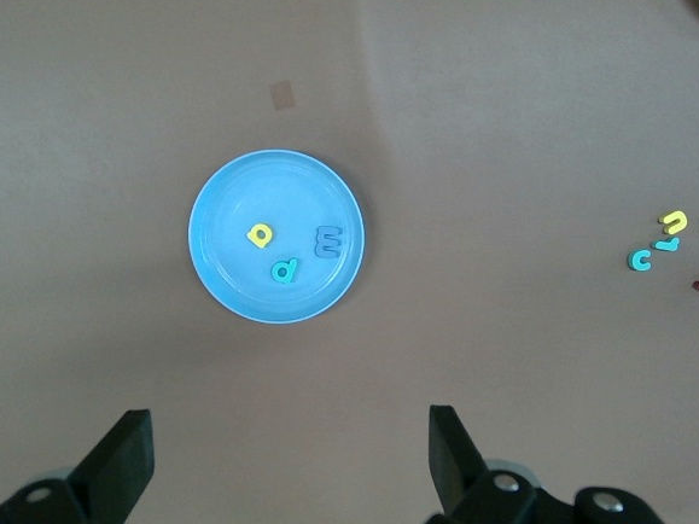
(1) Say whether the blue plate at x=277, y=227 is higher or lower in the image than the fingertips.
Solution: Higher
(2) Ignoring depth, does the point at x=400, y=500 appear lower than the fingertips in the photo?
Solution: Yes
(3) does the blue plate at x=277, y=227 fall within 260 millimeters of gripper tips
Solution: No
